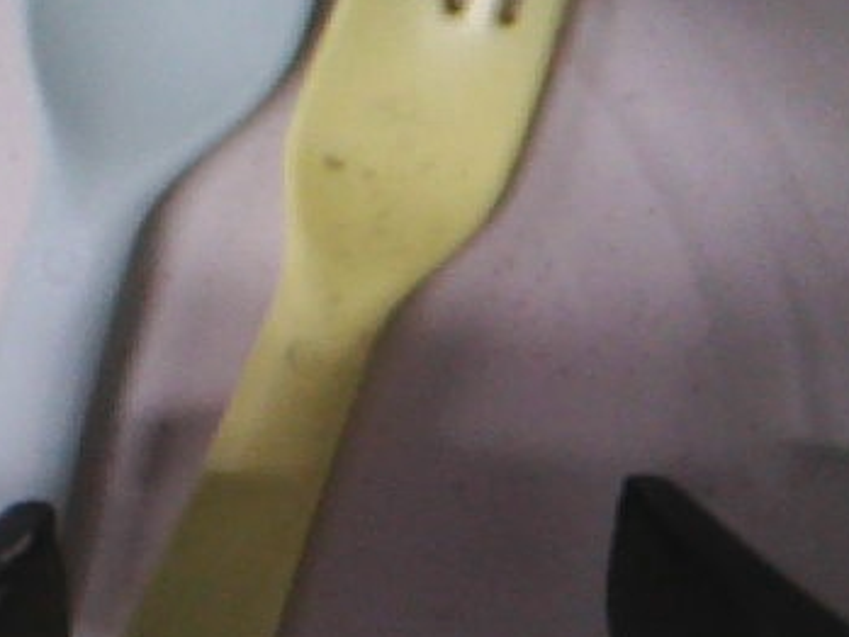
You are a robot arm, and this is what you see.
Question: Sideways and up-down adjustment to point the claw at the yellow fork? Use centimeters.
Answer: 0.7 centimeters right and 4.4 centimeters up

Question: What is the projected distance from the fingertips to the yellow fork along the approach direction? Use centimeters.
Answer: 2.9 centimeters

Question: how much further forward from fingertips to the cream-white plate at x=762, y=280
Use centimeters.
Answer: 2.3 centimeters

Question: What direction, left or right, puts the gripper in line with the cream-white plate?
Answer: Right

